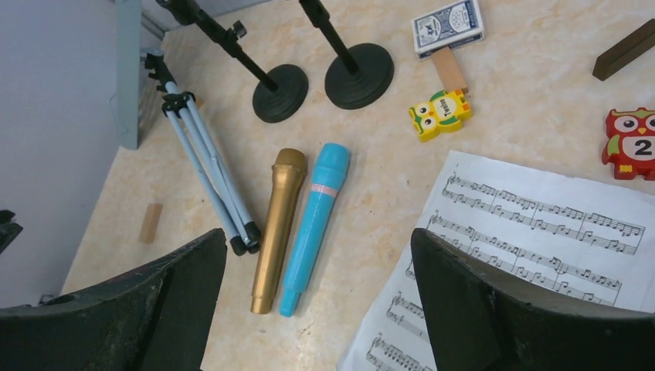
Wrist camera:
Estimate how much forward motion is left before the fingertips draw level with the red owl block at x=629, y=150. Use centimetres. A rough figure will do. Answer in a sentence.
The fingertips would draw even with the red owl block at x=629, y=150 after a forward move of 15 cm.

how far do the fingers have to go forward to get to the sheet-music page
Use centimetres. A rough figure will do. Answer in a sentence.
Moving straight along its axis, the tool tip reaches the level of the sheet-music page after 10 cm.

Is the yellow owl block at x=437, y=115 still farther away than 59 cm along the line the tool tip is pointing? Answer yes or no.
No

Measured only along the gripper's pointing direction, how far away from the fingertips is the blue microphone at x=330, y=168? Use centimetres. A rough figure will do. Answer in a sentence.
Looking down the gripper's axis, the fingertips are behind the blue microphone by 23 cm.

The gripper needs to line up with the yellow owl block at x=437, y=115; what side-to-side move does that take? Use centimetres. A rough figure will do. Answer in a sentence.
The horizontal offset in the image from the tool tip to the yellow owl block at x=437, y=115 is 14 cm right.

Lateral offset direction of the sheet-music page relative to the TCP: left or right? Answer in a sentence.
Relative to the end effector, the sheet-music page falls on the right.

